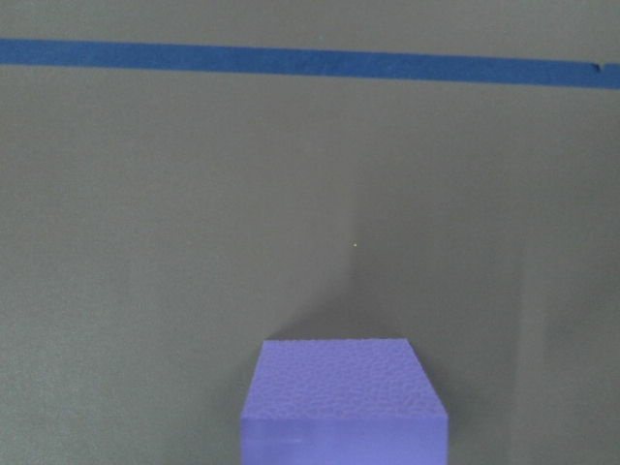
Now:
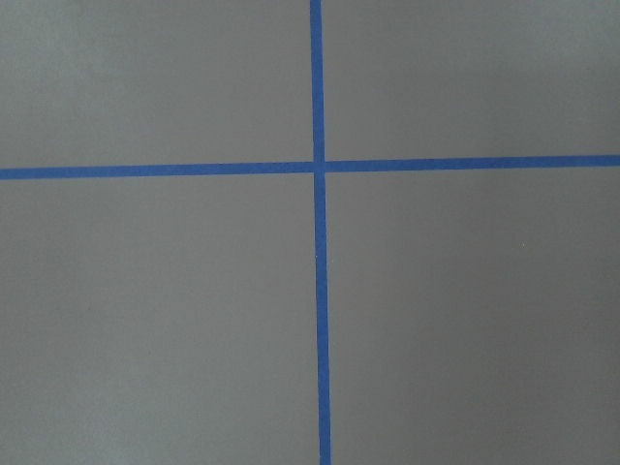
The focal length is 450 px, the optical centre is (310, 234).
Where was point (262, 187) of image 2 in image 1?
out of view
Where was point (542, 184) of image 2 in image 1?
[406, 117]
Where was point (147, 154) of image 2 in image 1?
out of view
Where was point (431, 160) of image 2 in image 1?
[169, 48]
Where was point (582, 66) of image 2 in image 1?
out of view
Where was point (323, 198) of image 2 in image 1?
out of view
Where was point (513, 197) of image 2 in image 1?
[342, 141]
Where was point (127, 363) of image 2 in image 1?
out of view
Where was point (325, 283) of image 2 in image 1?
out of view
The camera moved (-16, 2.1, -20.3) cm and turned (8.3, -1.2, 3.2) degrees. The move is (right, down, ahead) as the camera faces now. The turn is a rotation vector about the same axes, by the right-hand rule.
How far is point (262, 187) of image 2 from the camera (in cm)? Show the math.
Match in image 1: out of view, so can't triangulate
Estimated depth ~ 39.3 cm
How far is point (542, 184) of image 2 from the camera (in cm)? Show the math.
Match in image 1: (406, 117)
Lens distortion: small
With the camera's turn undone = (406, 117) rotated by (-8.3, 1.2, -3.2) degrees = (408, 179)
Shift in x = 408 - 542 = -134 px
Pixels from centre = 408 - 310 = 98 px
Depth = (focal length * move right - pixels from centre * move ahead) / shift = (450 * (-16) - 98 * (-20.3)) / (-134) = (-7200 - (-1989.4)) / (-134) = -5210.6 / (-134) = 38.9 cm
